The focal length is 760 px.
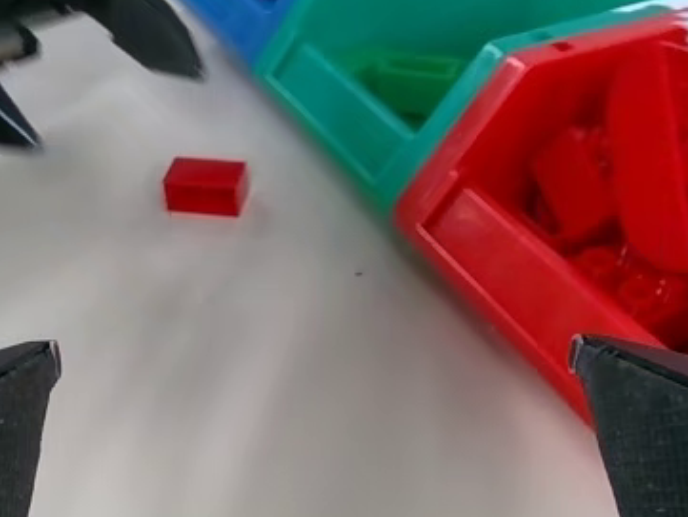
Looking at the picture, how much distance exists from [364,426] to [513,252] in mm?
70

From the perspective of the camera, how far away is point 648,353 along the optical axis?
0.09 m

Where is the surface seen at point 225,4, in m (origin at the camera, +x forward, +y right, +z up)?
(0.374, -0.058, 0.124)

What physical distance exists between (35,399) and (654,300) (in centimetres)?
18.8

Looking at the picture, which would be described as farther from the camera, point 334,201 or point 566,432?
point 334,201

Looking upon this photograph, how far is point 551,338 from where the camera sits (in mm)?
226

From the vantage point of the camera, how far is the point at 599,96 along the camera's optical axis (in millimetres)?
267

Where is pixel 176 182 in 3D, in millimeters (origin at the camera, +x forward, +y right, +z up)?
(300, -67, 30)

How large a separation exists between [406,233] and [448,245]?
0.054 ft

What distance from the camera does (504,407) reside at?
0.778 feet

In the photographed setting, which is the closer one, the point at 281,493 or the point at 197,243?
the point at 281,493

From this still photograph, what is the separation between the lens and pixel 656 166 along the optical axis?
0.22m

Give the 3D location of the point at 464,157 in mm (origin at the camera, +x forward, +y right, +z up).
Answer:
(251, 38, 33)

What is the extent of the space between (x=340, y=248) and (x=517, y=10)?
0.18 metres

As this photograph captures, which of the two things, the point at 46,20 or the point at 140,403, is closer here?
the point at 140,403

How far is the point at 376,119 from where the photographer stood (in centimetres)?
28.6

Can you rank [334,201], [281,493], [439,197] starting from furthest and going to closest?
1. [334,201]
2. [439,197]
3. [281,493]

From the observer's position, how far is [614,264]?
23.5cm

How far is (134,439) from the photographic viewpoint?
22.4 cm

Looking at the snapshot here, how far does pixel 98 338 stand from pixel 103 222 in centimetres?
6.7

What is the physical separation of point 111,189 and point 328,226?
9.7 centimetres

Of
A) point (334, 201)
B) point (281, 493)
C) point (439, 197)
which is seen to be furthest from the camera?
point (334, 201)

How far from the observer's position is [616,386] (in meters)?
0.09
